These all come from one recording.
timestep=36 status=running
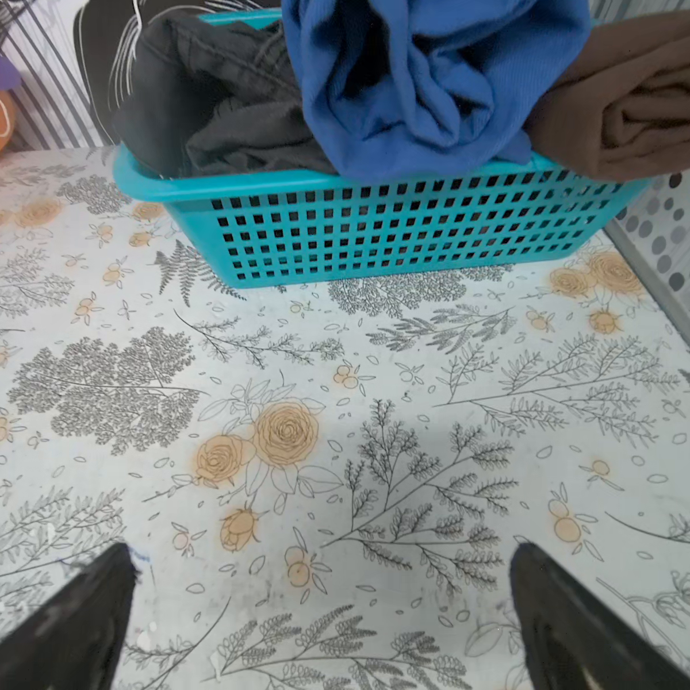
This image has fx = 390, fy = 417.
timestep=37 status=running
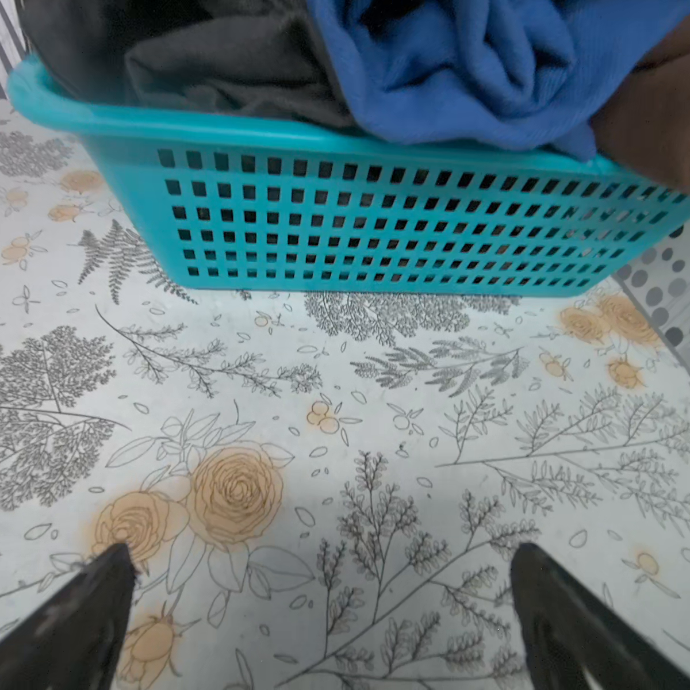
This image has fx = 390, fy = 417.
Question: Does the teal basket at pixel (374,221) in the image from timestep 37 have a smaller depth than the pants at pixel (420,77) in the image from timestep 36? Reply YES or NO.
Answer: NO

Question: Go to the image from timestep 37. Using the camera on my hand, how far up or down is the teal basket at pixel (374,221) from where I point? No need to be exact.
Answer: up: 2in

